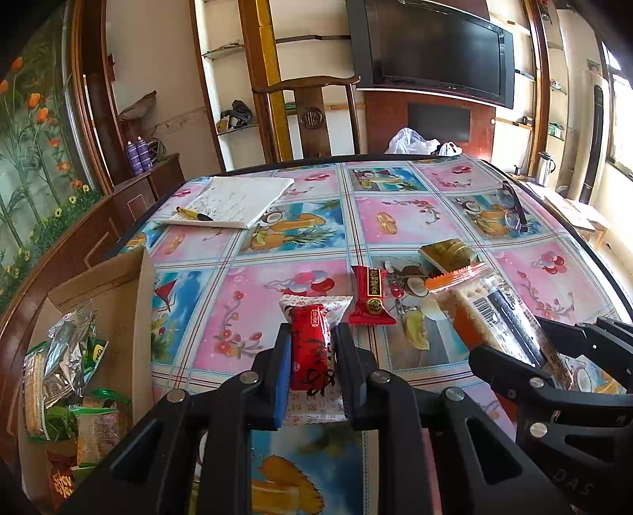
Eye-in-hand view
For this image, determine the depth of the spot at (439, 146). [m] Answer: 1.173
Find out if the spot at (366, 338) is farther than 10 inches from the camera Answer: no
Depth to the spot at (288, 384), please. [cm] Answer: 8.8
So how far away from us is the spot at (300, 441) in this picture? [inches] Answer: 4.7
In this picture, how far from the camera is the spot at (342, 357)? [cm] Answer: 9.6
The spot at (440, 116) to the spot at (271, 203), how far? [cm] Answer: 157.5
